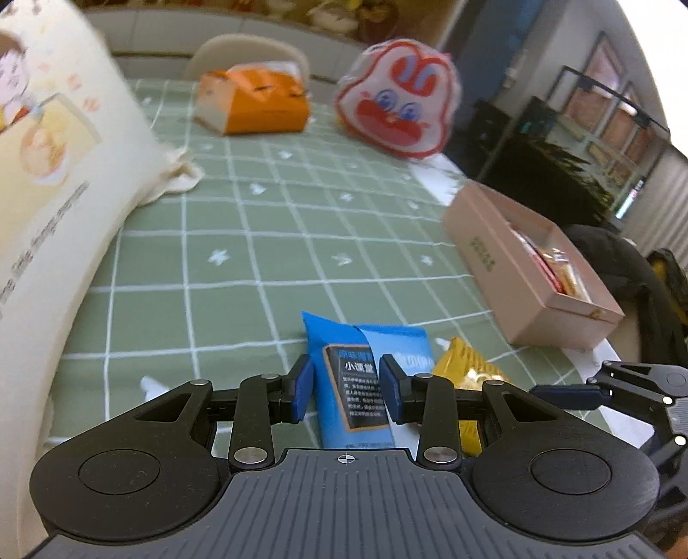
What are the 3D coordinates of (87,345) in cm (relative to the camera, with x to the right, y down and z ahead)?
(-13.8, 3.3, 13.0)

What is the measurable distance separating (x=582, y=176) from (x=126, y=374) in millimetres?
2360

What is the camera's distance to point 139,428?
0.062 m

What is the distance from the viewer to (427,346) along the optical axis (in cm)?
18.9

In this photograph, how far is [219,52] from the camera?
0.732 meters

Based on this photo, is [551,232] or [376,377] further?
[551,232]

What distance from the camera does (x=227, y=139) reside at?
0.359 meters

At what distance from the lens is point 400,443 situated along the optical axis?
0.454 ft

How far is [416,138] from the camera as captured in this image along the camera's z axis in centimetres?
51.2

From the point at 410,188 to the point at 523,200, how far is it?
6.316 feet

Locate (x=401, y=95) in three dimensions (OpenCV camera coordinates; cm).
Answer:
(9.6, -31.7, 46.9)

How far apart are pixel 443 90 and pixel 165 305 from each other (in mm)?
538

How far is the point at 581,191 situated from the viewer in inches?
60.38

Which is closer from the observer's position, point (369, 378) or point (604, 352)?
point (369, 378)

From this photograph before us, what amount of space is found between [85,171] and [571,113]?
10.184ft

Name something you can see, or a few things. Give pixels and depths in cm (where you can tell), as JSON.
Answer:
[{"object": "green checked tablecloth", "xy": [267, 241], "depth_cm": 24.6}, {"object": "pink box", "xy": [516, 275], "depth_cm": 27.5}, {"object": "orange tissue box", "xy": [257, 103], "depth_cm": 35.9}, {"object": "cream cartoon tote bag", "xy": [47, 181]}, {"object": "blue snack packet", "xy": [357, 377], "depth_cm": 14.6}, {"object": "red-and-white rabbit bag", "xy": [397, 98], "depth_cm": 47.1}]

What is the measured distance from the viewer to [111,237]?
167mm

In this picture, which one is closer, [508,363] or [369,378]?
[369,378]
